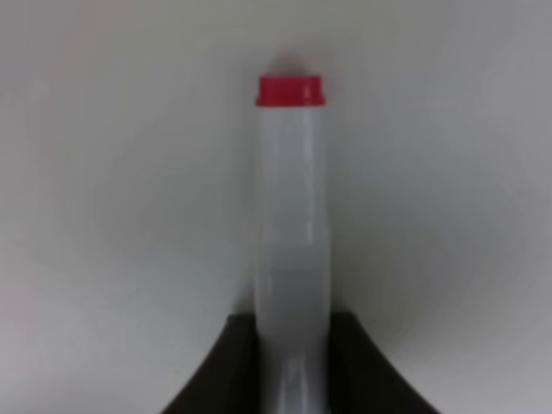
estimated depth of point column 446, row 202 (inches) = 4.9
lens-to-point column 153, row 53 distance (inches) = 4.5
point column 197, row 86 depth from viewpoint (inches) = 4.6
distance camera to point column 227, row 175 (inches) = 4.8
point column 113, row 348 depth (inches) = 5.5
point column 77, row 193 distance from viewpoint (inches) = 5.0
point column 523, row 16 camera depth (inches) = 4.4
